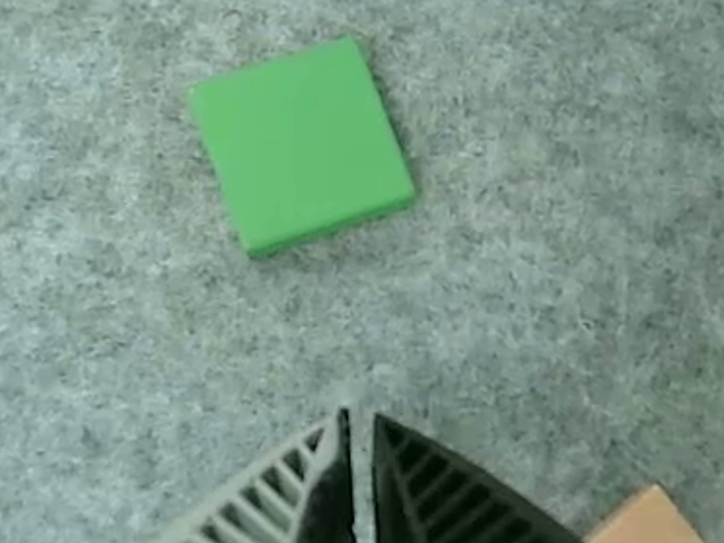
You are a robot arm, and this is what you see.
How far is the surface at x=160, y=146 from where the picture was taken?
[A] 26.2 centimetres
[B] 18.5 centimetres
[B] 18.5 centimetres
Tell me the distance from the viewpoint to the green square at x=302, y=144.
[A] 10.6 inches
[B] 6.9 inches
[B] 6.9 inches
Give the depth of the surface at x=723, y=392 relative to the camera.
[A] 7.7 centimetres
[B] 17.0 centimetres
[B] 17.0 centimetres
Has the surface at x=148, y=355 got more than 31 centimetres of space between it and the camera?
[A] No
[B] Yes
[A] No
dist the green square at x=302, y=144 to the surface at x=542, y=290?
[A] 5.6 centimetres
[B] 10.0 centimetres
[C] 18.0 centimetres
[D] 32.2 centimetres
[A] 5.6 centimetres
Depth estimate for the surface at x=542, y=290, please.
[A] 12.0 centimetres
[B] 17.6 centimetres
[B] 17.6 centimetres
